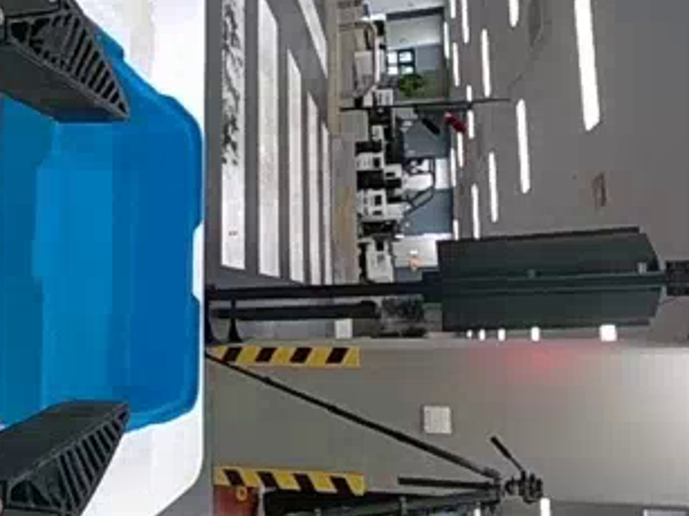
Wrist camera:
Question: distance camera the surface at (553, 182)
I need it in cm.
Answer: 562.0 centimeters.

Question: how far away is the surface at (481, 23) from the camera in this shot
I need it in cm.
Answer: 723.5 centimeters.

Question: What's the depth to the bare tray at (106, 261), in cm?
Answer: 48.3 centimeters.

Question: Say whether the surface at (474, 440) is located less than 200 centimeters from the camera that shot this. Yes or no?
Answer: No.

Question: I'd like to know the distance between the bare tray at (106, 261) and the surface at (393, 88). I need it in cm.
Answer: 799.7 centimeters.

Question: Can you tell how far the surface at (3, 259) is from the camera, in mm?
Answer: 309 millimeters.

